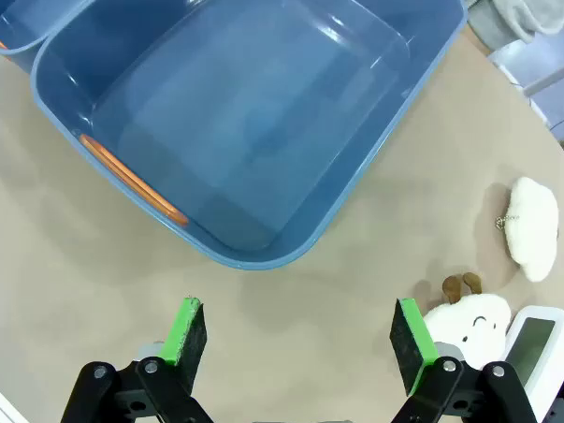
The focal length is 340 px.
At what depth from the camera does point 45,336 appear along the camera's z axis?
21.9 cm

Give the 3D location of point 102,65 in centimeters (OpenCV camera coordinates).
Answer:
(-14.1, -11.5, 22.2)

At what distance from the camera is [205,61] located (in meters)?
0.267

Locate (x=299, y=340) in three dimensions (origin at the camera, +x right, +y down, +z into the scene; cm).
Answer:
(1.4, 10.0, 25.0)

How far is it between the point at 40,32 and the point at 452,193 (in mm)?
443

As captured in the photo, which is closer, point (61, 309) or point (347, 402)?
point (61, 309)

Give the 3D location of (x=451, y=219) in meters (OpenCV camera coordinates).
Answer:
(0.154, 0.007, 0.283)

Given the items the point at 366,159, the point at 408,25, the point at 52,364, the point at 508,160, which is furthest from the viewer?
the point at 508,160

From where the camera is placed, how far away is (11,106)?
9.44 inches

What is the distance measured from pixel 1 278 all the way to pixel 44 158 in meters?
0.113

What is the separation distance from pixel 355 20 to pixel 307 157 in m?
0.158

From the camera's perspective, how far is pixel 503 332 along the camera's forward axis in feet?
0.767

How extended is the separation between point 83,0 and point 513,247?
0.499 meters

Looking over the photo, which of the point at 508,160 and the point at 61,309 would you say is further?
the point at 508,160

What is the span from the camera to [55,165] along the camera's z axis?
0.241 metres

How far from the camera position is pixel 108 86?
24.7 cm

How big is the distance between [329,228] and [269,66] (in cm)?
14.7

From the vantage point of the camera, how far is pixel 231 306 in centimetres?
24.7

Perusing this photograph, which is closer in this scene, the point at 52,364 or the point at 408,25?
the point at 52,364

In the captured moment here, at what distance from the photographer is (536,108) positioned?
62.08 inches

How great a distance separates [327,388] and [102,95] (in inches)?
12.08

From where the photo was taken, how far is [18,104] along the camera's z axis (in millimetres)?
241

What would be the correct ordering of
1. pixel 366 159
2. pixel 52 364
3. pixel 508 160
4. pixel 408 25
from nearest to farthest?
pixel 366 159 < pixel 52 364 < pixel 408 25 < pixel 508 160
